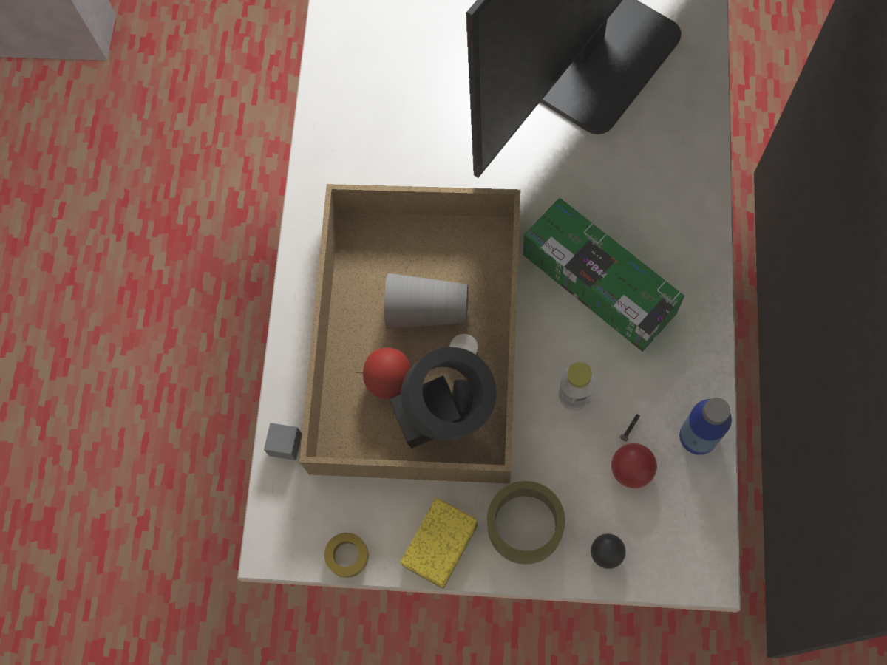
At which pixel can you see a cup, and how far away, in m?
(423,302), 1.440 m

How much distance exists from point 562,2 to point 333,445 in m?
0.62

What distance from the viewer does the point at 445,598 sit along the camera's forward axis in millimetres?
2072

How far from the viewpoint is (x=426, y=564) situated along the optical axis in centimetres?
137.0

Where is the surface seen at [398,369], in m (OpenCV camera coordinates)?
(-0.057, 0.047, 1.417)

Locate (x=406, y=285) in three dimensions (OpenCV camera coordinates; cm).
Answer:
(-4.8, -6.1, 144.6)

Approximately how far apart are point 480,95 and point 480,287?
30.6 cm

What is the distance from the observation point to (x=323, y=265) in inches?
57.37

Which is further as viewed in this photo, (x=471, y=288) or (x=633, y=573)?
(x=471, y=288)

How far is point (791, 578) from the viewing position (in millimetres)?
1866

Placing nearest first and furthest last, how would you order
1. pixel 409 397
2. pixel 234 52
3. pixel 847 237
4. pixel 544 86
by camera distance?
pixel 409 397, pixel 544 86, pixel 847 237, pixel 234 52

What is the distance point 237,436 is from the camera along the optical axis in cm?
219.3

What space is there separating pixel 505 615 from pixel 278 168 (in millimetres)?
1042

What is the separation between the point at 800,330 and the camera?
1.88 m

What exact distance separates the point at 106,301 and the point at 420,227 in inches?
39.67

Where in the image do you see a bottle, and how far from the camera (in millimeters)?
(576, 386), 1374 millimeters

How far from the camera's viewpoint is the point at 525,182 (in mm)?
1566

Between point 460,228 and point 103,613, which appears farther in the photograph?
point 103,613

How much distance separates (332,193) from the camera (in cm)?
150.6
